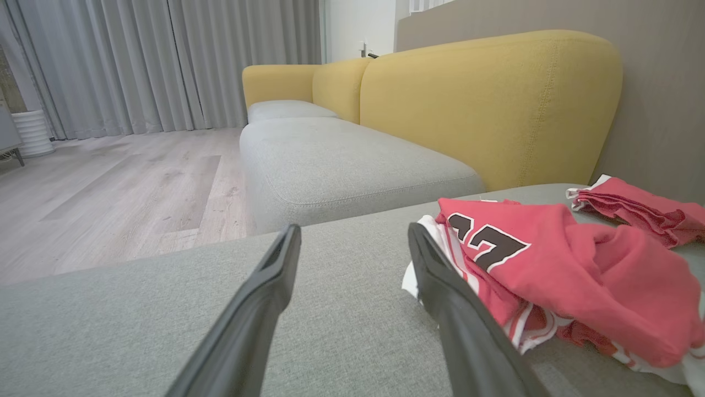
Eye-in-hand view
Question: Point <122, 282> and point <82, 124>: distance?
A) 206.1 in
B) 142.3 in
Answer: B

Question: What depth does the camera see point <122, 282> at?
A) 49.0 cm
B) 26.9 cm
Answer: B

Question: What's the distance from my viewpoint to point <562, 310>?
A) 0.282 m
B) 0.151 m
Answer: B

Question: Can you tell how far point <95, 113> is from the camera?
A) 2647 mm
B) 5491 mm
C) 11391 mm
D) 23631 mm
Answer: A

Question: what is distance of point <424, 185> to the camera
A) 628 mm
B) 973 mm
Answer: A

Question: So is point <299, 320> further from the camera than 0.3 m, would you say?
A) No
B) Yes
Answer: A

